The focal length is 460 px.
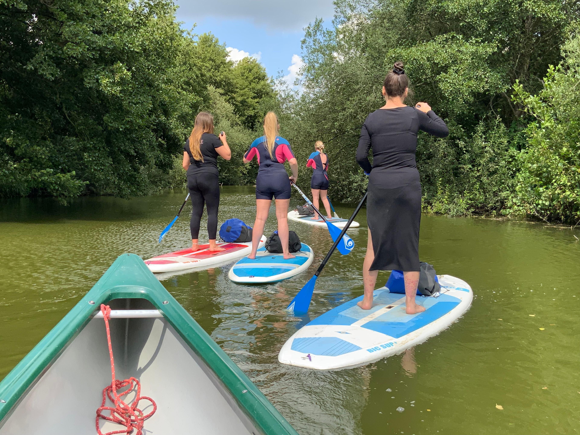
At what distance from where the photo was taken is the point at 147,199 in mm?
23453

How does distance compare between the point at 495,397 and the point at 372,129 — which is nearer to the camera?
the point at 495,397

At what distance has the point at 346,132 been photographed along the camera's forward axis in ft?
58.6

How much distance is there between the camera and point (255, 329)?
412cm

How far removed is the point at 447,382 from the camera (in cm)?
314

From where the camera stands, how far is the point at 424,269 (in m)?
4.68

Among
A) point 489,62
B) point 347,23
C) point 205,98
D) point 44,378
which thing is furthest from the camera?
point 205,98

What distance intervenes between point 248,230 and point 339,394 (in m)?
5.36

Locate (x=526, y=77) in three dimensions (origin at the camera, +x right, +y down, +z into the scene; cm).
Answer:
(732, -432, 1413)

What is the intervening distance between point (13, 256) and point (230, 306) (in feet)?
15.4

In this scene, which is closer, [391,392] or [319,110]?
[391,392]

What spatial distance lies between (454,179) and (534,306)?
1057cm

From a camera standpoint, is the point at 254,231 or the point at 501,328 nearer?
the point at 501,328

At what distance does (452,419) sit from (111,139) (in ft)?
48.0

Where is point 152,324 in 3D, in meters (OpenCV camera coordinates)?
(-0.84, 0.65, 2.79)

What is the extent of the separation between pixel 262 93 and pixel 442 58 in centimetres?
4406

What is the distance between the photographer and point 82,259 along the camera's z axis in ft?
23.7

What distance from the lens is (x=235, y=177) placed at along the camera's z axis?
1748 inches

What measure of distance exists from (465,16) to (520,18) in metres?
1.45

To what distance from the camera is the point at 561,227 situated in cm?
1126

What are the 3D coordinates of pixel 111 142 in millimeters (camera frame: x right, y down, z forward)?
(-5921, -2496, 15156)

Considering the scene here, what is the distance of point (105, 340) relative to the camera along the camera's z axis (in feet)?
8.88

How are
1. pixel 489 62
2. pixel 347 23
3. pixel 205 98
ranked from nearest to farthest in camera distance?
pixel 489 62 → pixel 347 23 → pixel 205 98
